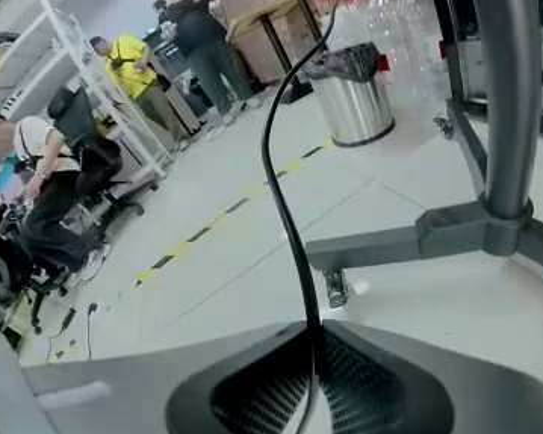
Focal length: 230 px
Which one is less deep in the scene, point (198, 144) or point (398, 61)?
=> point (398, 61)
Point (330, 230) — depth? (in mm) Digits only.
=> 502
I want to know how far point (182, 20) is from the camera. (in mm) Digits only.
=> 1652
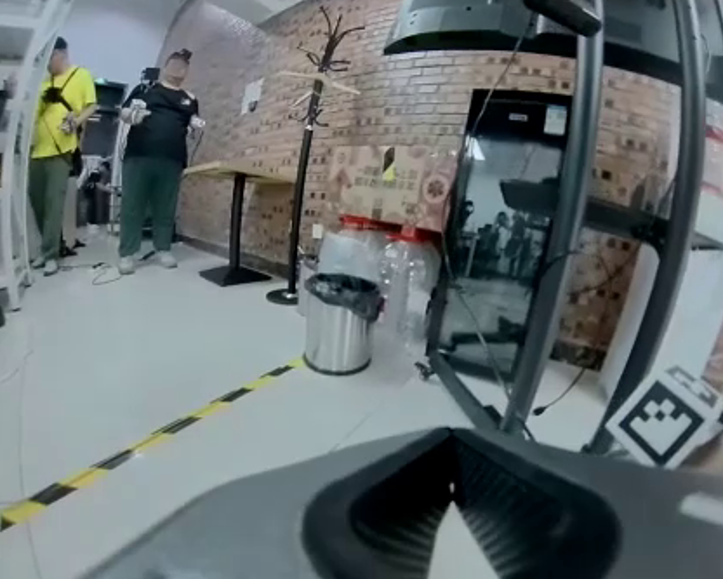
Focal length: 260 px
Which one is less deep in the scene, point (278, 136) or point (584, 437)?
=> point (584, 437)
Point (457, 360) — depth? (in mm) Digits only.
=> 874
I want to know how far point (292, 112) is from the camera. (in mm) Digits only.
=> 1803
